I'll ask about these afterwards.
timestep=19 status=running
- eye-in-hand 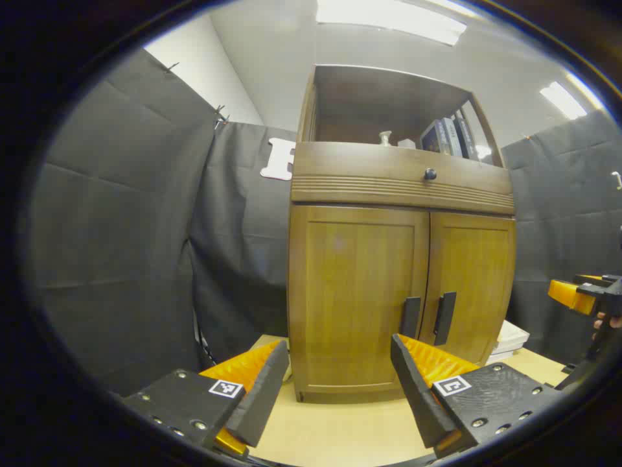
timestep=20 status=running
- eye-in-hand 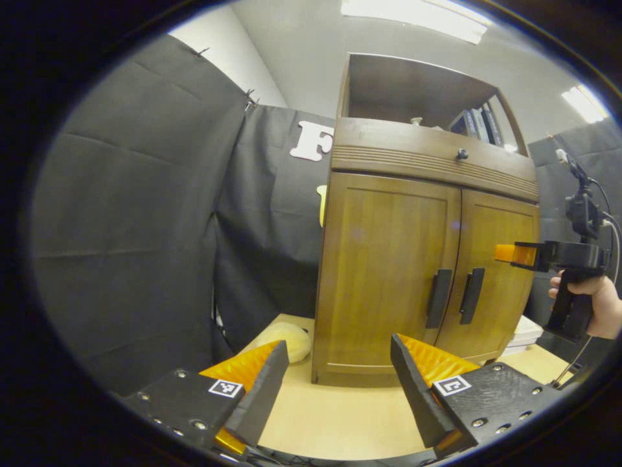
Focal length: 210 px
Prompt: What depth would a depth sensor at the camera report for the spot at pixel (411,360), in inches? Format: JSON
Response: {"answer_in": 3.3}

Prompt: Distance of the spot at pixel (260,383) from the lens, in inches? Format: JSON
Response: {"answer_in": 2.9}

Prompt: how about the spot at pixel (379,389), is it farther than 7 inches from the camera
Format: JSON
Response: {"answer": true}

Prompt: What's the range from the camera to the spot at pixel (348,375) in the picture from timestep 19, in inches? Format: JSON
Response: {"answer_in": 11.4}

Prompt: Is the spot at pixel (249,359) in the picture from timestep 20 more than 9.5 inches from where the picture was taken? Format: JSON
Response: {"answer": false}

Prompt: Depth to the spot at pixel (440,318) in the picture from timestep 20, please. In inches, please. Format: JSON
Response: {"answer_in": 10.2}

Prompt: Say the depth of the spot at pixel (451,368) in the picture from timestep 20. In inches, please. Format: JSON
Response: {"answer_in": 2.6}

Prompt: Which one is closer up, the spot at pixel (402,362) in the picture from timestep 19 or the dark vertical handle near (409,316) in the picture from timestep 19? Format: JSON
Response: {"answer": "spot at pixel (402,362) in the picture from timestep 19"}

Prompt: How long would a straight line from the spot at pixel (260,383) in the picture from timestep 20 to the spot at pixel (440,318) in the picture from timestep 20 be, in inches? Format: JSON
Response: {"answer_in": 12.0}

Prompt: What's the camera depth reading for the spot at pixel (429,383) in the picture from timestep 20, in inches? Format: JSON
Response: {"answer_in": 2.3}

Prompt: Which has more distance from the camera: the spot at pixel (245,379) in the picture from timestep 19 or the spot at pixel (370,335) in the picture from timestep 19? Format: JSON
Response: {"answer": "spot at pixel (370,335) in the picture from timestep 19"}

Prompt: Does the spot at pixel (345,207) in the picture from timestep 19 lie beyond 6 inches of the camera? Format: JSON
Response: {"answer": true}

